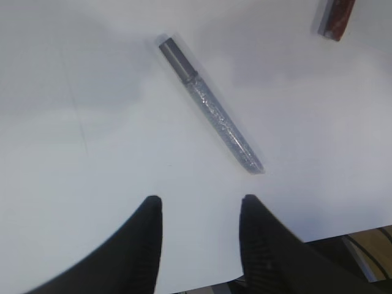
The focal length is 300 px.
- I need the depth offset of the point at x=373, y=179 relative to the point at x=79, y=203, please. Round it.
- 0.04 m.
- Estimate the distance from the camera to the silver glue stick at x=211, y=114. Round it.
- 0.23 m.
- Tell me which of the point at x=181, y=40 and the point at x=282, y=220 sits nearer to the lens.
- The point at x=181, y=40.
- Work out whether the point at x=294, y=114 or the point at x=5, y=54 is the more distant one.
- The point at x=294, y=114.
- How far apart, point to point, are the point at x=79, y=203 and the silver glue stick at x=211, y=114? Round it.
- 0.13 m.
